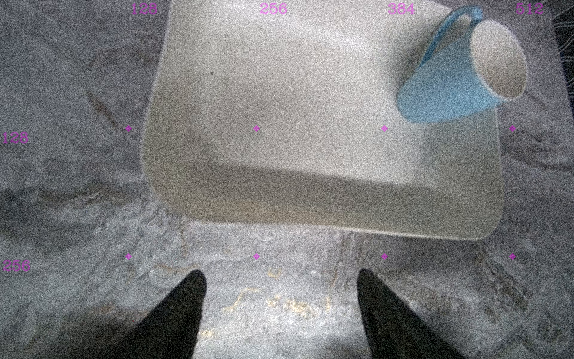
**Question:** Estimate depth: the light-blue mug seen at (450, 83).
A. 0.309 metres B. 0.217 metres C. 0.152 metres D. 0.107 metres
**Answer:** B.

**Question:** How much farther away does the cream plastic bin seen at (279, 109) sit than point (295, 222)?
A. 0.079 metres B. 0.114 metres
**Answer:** A.

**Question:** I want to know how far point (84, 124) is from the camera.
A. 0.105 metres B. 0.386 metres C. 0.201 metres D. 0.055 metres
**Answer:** C.

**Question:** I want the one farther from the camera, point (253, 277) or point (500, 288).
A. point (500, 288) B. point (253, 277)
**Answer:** A.

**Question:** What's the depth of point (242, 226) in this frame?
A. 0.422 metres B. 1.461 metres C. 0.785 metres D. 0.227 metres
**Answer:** D.

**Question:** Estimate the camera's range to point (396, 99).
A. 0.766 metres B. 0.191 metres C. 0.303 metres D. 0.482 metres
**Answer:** C.

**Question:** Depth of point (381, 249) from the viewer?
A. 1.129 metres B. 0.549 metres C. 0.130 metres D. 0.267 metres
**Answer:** D.

